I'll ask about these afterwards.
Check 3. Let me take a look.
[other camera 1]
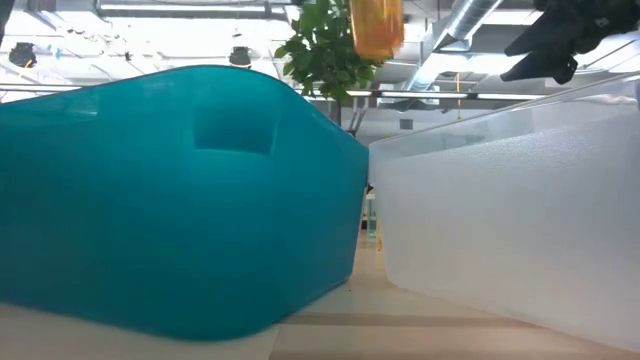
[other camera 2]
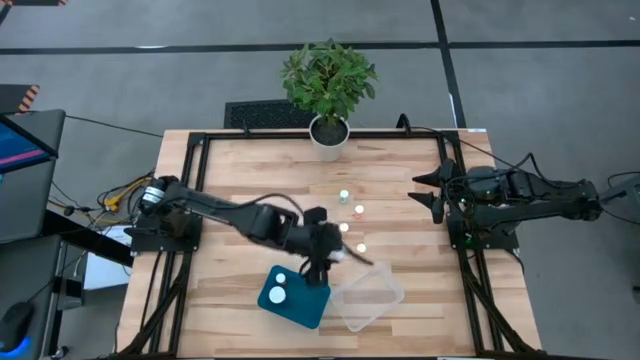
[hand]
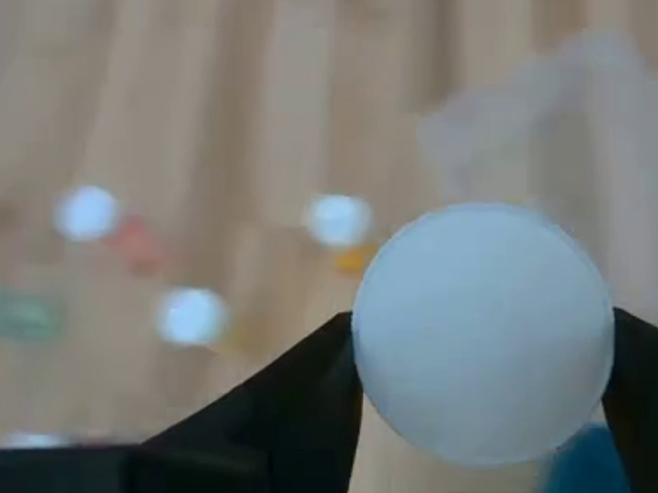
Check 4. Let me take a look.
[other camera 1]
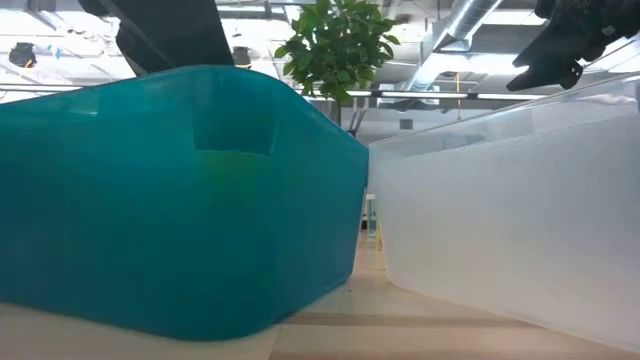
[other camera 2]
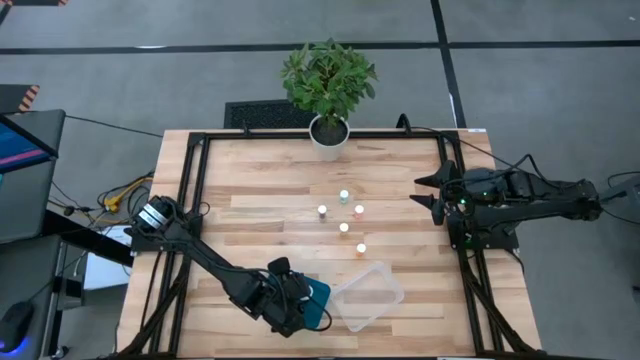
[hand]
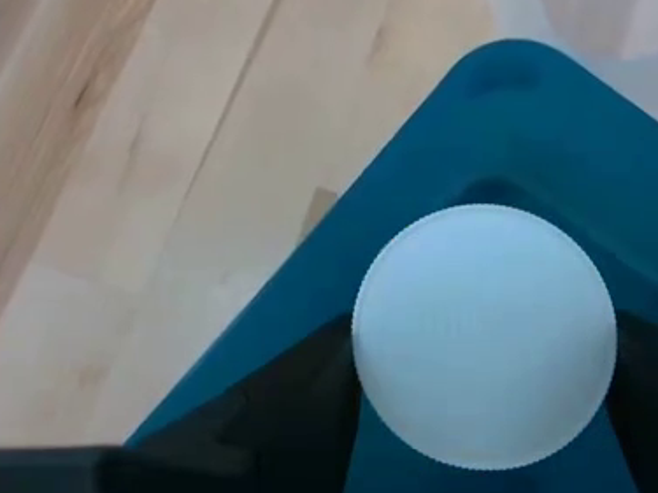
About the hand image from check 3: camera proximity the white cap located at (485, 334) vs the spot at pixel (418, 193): white cap located at (485, 334)
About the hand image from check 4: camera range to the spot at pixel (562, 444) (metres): 0.088
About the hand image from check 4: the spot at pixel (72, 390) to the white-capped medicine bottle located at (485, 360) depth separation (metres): 0.116
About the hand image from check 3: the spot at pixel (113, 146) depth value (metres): 0.386
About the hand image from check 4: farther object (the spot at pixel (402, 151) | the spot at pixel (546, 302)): spot at pixel (402, 151)
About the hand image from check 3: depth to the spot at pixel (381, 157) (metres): 0.357
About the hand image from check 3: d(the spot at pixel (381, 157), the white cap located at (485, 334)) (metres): 0.277
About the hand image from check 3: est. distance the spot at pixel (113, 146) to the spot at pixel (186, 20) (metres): 0.103
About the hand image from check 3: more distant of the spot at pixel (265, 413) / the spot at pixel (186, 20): spot at pixel (186, 20)
